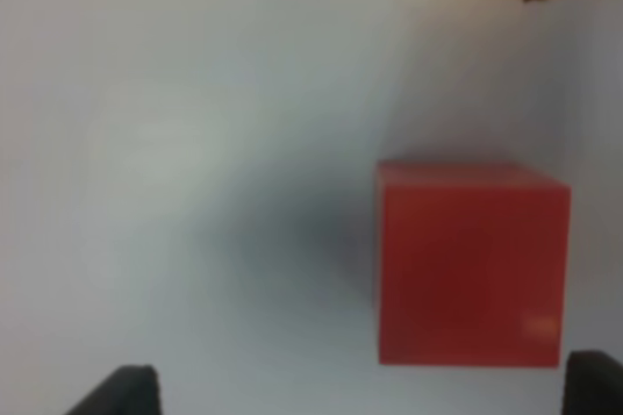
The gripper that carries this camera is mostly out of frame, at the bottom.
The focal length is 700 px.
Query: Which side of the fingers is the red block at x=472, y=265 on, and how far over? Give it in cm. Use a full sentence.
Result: The lateral move that lines the hand up with the red block at x=472, y=265 is 2.5 centimetres right.
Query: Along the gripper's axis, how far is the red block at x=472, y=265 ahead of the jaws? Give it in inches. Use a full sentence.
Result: Only counting the approach direction, the red block at x=472, y=265 is forward of the fingertip plane by 1.1 inches.
